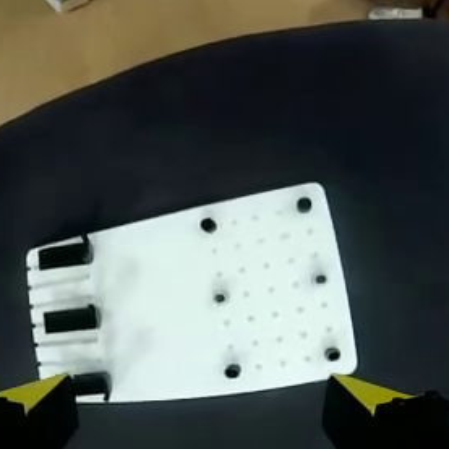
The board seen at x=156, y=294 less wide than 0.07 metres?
No.
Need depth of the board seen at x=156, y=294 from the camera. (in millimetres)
Roughly 292 millimetres from the viewpoint.
